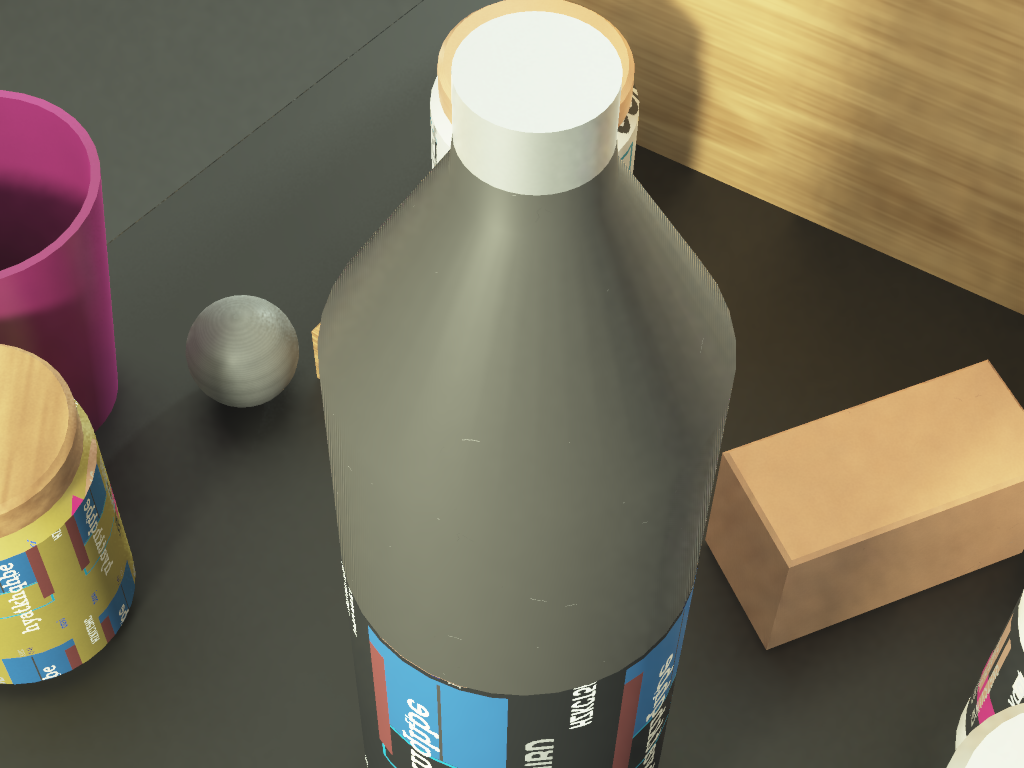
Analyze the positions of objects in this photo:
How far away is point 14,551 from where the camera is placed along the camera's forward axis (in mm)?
522

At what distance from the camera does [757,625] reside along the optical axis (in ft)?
1.961

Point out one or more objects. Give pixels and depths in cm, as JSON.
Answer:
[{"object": "bottle", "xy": [523, 427], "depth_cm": 34.6}, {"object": "block", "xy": [871, 503], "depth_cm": 56.5}]

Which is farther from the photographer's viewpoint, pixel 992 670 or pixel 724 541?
pixel 724 541

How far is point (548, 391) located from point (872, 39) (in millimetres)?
329

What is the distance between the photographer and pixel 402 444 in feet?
1.167

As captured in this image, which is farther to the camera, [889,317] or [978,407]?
[889,317]

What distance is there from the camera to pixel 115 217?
73.96 inches

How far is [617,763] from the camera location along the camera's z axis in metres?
0.470

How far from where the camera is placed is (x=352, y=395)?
0.363 m

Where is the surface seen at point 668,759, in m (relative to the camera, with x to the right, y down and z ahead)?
(0.050, 0.119, 0.575)

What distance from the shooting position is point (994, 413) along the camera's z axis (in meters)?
0.586

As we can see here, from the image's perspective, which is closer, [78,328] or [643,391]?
[643,391]

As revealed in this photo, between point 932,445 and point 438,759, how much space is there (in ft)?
0.685

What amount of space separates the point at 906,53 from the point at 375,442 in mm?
332

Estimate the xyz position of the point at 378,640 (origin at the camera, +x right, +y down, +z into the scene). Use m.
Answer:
(-0.032, 0.061, 0.429)

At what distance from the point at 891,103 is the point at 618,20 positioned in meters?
0.111

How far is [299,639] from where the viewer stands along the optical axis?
598 millimetres
